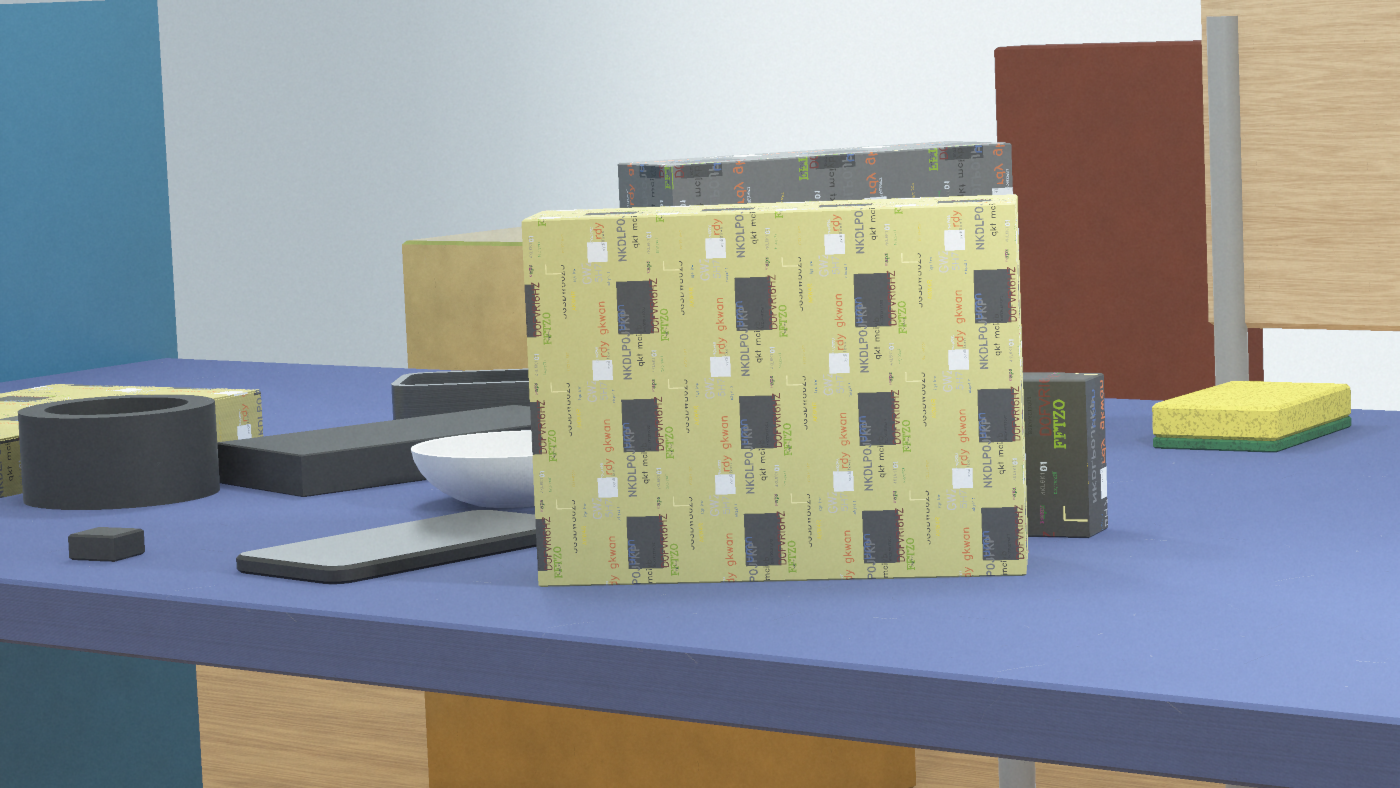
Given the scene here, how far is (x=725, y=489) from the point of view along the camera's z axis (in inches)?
60.65

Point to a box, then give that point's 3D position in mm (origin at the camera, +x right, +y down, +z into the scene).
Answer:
(777,391), at (33, -1, 1533)

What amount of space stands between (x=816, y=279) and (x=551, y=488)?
14.7cm

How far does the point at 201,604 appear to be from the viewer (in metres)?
1.560

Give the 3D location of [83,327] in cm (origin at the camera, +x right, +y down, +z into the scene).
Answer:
(-44.4, -4.8, 257.7)

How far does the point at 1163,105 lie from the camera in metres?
4.761

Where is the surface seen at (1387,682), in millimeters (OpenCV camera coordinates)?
(245, 103, 1275)

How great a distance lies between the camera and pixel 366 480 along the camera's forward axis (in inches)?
74.43

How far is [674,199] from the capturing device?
190.4 cm

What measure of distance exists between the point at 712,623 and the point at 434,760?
249.0 cm

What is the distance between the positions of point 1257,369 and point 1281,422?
294.3cm

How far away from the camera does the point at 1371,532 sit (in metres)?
1.610

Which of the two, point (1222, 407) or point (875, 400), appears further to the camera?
point (1222, 407)

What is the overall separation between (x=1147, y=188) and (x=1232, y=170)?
1.821 m

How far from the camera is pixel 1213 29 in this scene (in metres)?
2.969

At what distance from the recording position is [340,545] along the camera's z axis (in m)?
1.643
